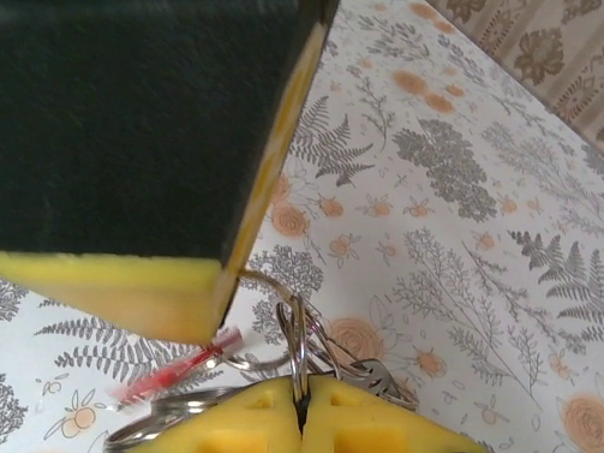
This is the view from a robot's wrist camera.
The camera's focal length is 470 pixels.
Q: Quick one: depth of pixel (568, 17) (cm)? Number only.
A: 54.8
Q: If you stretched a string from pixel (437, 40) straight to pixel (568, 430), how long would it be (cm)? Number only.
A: 46.9
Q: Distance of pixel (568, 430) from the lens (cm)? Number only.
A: 31.3
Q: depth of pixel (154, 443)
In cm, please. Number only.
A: 6.7
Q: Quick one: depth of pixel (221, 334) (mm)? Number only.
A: 296
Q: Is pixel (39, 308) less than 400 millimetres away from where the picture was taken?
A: yes
